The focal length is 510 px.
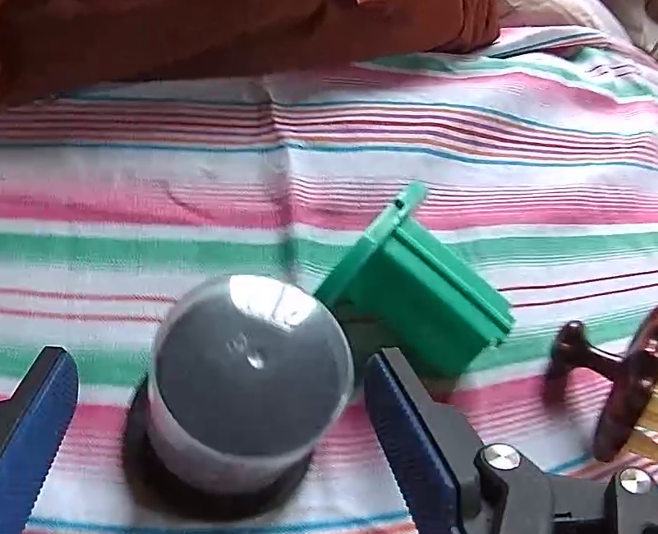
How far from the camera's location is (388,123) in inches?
9.39

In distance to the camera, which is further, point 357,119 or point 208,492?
point 357,119

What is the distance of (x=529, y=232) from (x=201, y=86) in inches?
6.76

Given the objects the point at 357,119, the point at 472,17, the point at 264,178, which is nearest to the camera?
the point at 264,178

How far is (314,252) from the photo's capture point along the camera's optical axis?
19.1 centimetres

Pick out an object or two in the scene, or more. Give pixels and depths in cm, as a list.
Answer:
- brown massage brush [634, 383]: 14.8 cm

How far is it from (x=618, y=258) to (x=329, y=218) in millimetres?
164

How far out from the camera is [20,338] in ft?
0.466

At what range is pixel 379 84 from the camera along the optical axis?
0.255 m

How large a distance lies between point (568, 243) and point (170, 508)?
0.211 meters

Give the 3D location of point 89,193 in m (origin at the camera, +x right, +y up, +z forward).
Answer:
(-0.092, 0.028, 0.178)

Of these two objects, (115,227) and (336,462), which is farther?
(115,227)

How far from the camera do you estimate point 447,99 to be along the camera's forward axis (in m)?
0.259

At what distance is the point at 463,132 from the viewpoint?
9.82 inches

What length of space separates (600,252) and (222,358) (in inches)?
8.50

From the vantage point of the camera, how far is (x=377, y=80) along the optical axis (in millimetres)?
257

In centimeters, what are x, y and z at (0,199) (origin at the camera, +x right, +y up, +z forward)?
(-12.6, 2.5, 16.5)

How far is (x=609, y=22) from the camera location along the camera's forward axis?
465 mm
